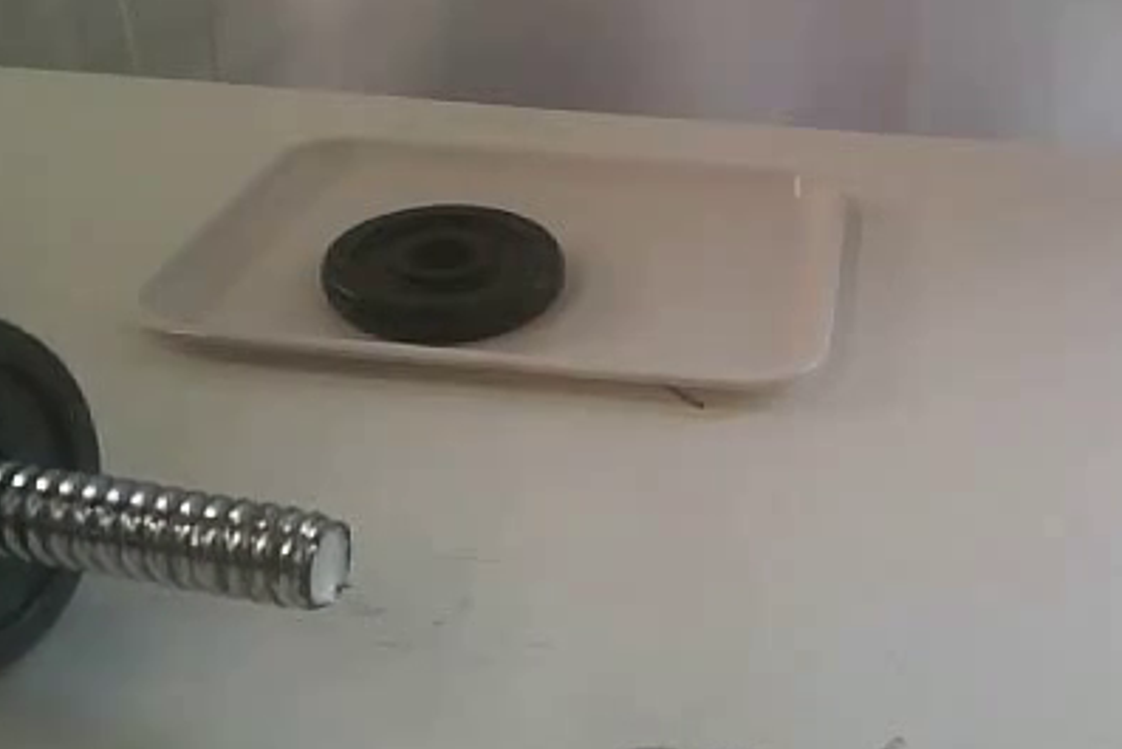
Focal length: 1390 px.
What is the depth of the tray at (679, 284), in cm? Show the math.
Physical span: about 26.3 cm
Edges: (192, 239), (837, 285)
Apparent span = sqrt((837 - 192)^2 + (285 - 239)^2) = 647 px
Distance from the camera = focal length * physical span / apparent span = 1390 * 26.3 / 647 = 56.5 cm
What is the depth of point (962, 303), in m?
0.540
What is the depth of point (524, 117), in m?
0.708
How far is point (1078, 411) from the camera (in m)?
0.473
